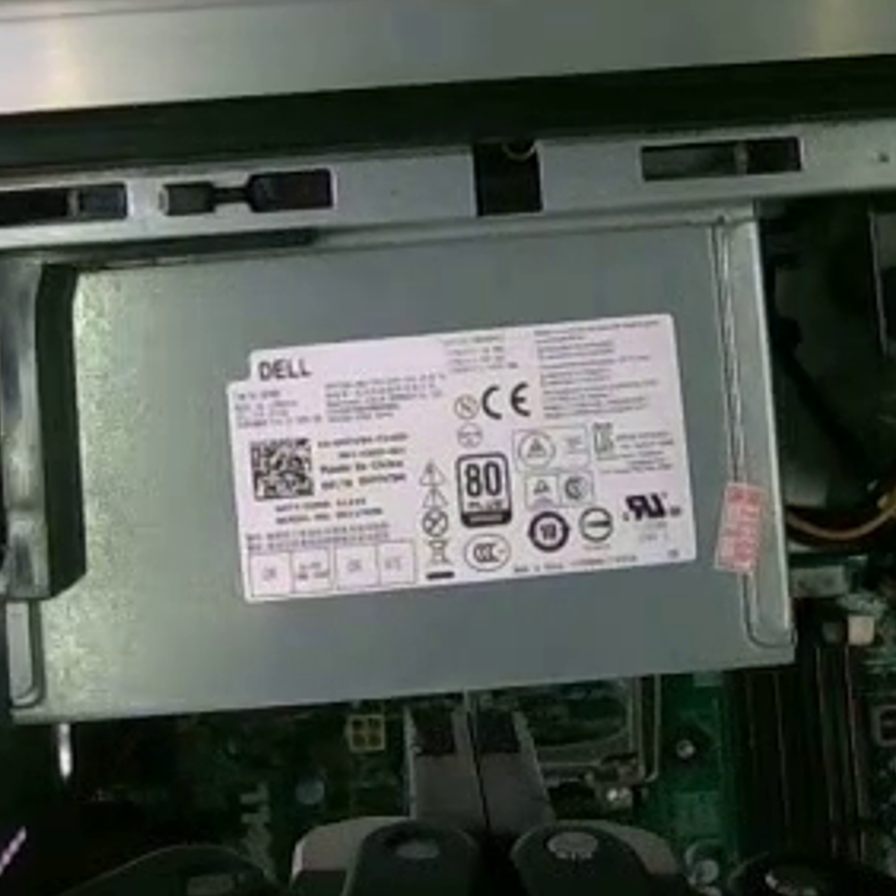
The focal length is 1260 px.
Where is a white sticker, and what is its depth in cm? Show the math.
Location: (471, 455)
Opposite edges: (236, 479), (685, 438)
Apparent size = √((685 - 236)² + (479 - 438)²) = 451 px
Actual size ≈ 7.7 cm
Distance = focal length · actual size / apparent size = 1260 · 7.7 / 451 = 21.5 cm
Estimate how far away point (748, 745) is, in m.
0.348
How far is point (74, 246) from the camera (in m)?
0.208
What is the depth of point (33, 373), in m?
0.205
